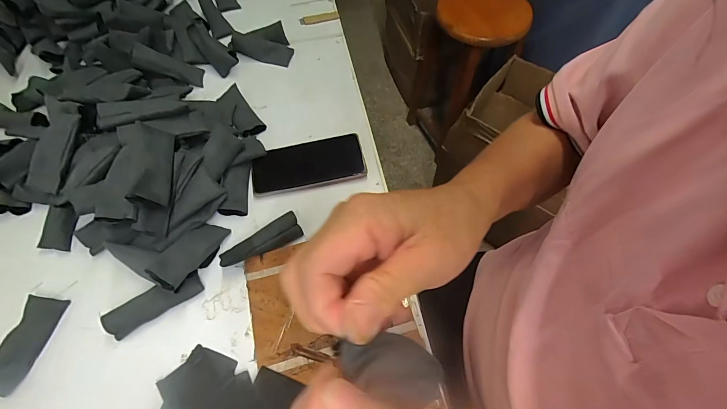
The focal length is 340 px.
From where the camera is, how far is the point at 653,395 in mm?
189

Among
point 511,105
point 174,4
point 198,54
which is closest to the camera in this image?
point 198,54

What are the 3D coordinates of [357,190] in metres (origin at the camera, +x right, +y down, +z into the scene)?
(-0.008, -0.020, 0.493)

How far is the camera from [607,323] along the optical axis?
215 mm

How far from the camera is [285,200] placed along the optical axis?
1.582ft

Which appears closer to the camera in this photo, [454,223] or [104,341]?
[454,223]

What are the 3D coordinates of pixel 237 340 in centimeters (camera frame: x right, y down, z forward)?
(-14.4, 15.6, 39.4)

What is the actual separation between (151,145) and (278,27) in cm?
33.4

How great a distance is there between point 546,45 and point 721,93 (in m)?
0.922

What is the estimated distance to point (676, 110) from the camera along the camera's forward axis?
18.8cm

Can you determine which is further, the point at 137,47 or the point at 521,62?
the point at 521,62

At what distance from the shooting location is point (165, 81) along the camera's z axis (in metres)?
0.575

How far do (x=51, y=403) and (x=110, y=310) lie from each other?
10.7cm

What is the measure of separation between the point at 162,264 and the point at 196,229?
66mm

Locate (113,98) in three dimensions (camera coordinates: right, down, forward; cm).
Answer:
(-34.4, -14.6, 47.3)

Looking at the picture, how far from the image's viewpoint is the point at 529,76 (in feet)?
3.147

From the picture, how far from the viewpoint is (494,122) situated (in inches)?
45.34

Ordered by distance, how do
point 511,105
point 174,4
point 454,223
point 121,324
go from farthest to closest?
point 511,105 → point 174,4 → point 121,324 → point 454,223

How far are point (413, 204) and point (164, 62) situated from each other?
1.896 feet

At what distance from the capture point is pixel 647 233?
0.657 ft

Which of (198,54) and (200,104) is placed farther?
(198,54)

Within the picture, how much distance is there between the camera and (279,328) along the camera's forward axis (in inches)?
15.26

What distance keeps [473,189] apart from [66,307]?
1.625 feet
